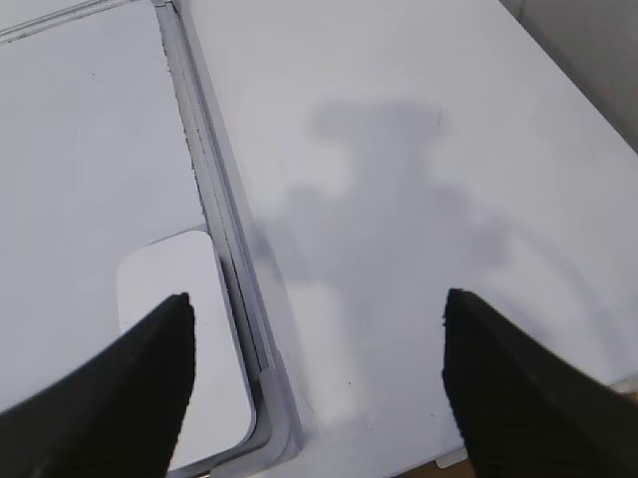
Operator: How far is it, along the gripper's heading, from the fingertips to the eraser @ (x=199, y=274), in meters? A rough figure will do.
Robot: About 0.18 meters.
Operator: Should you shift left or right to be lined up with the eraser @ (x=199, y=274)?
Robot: Left.
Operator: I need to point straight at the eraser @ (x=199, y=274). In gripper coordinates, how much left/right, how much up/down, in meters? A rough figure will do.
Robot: Left 0.07 meters; down 0.09 meters.
